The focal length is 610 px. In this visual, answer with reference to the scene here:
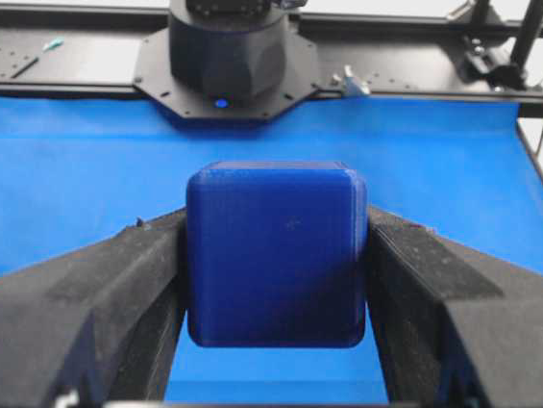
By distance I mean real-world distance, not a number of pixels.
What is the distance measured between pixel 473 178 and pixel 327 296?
1.570 feet

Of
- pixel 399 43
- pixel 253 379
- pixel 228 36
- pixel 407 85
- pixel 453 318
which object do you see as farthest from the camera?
pixel 399 43

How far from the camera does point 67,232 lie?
1.691 ft

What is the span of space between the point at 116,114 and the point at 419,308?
55.5 cm

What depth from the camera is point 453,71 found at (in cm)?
71.9

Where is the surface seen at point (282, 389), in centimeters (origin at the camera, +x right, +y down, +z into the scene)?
(0.7, 12.8, 42.6)

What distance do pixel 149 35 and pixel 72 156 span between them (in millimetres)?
234

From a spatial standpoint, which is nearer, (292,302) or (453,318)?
(453,318)

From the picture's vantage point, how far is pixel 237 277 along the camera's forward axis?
0.148 meters

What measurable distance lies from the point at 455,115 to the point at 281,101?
0.183m

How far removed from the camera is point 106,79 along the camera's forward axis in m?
0.672

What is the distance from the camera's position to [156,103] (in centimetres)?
62.5

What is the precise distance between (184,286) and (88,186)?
428mm

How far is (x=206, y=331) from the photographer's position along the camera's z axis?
0.149 m

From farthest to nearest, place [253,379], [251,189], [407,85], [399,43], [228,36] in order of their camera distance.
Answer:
[399,43], [407,85], [228,36], [253,379], [251,189]

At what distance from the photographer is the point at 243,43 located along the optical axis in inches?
22.89

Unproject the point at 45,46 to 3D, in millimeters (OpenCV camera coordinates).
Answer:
(-264, -184, 710)

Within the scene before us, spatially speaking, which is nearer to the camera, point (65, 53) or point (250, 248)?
point (250, 248)

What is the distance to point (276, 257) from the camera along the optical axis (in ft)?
0.485

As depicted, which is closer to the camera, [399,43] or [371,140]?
[371,140]

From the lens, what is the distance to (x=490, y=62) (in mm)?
724

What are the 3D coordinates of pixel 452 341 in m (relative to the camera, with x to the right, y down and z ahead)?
(0.027, 0.020, 0.091)

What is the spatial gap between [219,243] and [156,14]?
2.154ft
